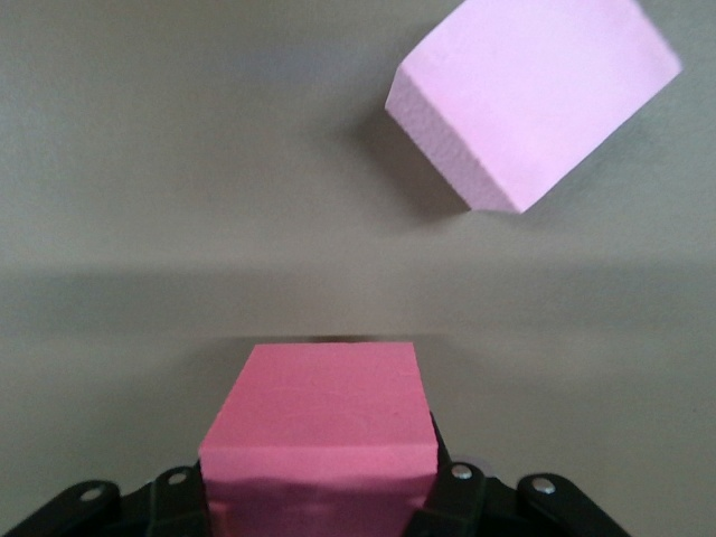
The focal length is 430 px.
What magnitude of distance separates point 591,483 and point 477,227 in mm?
141

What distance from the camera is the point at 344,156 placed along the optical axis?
0.610 ft

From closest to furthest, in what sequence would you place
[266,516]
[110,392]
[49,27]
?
[266,516] → [49,27] → [110,392]

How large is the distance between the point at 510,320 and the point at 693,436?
110 mm

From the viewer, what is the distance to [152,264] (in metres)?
0.193

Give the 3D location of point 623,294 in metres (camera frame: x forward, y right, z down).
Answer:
(0.197, 0.121, 0.011)

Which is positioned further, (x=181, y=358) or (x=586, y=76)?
(x=181, y=358)

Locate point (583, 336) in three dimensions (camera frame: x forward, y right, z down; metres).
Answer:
(0.201, 0.104, 0.031)

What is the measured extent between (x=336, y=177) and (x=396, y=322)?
71 millimetres

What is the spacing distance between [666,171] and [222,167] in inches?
7.65

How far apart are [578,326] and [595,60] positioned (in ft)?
0.393

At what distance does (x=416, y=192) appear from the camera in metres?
0.188

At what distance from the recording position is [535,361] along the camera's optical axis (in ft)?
0.663

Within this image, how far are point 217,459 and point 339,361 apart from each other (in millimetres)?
54

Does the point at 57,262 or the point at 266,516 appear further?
the point at 57,262

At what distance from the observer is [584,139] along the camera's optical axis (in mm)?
127

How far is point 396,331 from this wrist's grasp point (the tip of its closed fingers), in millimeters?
55

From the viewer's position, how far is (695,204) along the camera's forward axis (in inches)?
7.52

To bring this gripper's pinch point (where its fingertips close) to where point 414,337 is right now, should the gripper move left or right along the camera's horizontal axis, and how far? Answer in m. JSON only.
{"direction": "right", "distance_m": 0.036}

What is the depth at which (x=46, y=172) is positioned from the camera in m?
0.186

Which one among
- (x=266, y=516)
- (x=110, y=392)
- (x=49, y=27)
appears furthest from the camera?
(x=110, y=392)

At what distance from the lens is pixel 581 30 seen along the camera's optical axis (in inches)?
4.83

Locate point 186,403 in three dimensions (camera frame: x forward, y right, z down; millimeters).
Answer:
(203, -82, 63)

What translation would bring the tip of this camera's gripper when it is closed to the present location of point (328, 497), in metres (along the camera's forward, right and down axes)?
(-0.056, 0.003, -0.003)

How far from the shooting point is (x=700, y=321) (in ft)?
0.655

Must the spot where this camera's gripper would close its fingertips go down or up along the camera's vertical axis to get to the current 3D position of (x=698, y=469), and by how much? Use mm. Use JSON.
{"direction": "down", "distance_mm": 38}

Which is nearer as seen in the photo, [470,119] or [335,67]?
[470,119]
